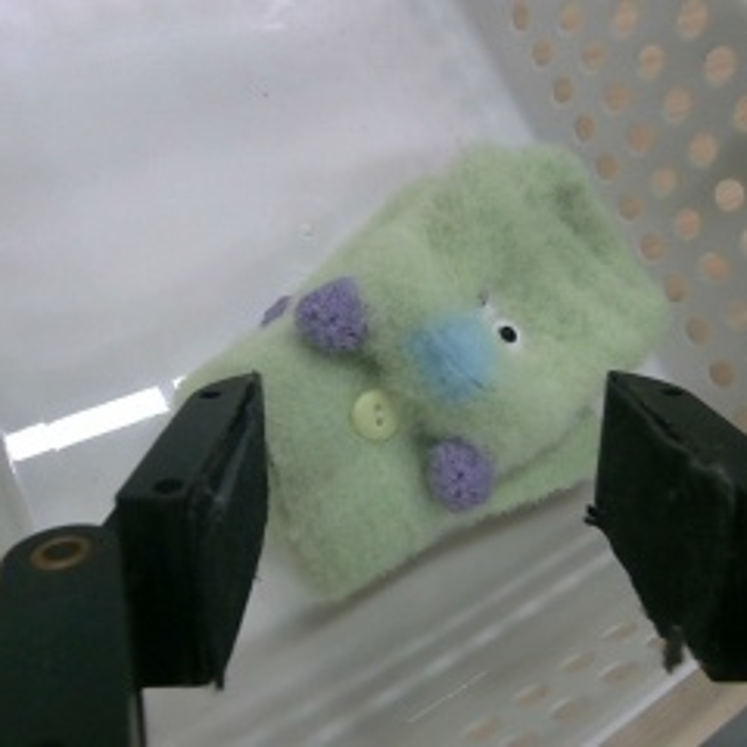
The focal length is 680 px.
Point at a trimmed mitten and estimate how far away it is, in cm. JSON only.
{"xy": [434, 353], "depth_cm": 14.5}
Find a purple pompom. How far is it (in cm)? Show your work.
Location: (459, 462)
Edge pixels: (433, 450), (484, 501)
Apparent size = √((484 − 433)² + (501 − 450)²) = 72 px
Real size ≈ 1.6 cm
Depth = focal length × real size ÷ apparent size = 680 × 1.6 ÷ 72 = 15.1 cm
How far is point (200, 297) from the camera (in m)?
0.186
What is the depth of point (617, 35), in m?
0.197
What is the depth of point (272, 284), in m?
0.194
